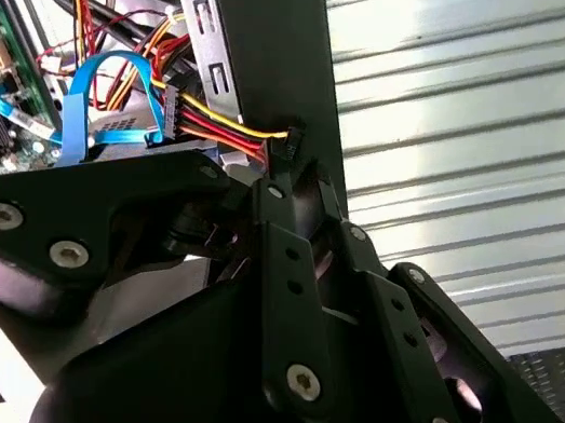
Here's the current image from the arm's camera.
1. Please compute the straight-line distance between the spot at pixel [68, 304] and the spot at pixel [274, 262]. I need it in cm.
3.9 cm
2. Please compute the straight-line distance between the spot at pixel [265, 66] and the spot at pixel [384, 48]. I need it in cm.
20.0 cm
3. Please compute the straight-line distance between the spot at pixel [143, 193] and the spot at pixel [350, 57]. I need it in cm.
27.1 cm
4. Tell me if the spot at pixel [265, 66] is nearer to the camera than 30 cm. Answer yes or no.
yes
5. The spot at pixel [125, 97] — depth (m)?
0.290 m
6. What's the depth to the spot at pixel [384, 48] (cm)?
32.1 cm
